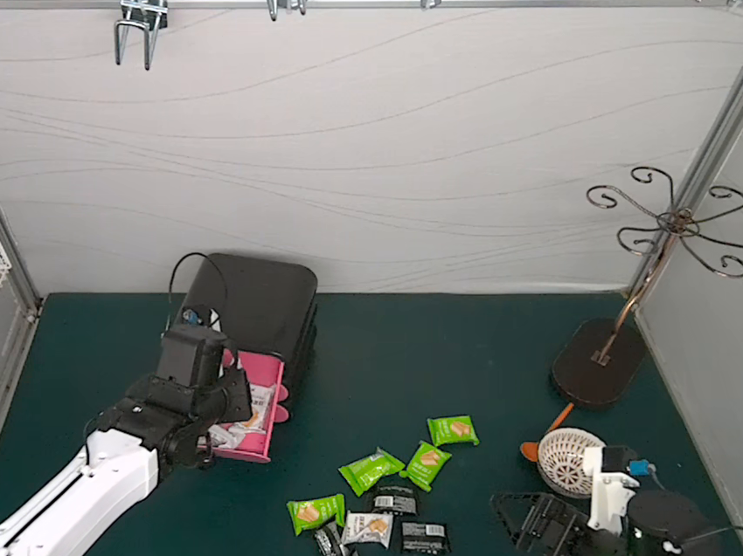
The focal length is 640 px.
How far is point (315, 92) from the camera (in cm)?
95.7
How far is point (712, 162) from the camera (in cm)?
102.9
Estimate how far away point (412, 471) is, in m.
0.986
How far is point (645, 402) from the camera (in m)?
1.089
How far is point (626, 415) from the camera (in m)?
1.079
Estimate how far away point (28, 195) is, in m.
1.107
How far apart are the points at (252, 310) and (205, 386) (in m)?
0.345
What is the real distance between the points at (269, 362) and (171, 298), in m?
0.304
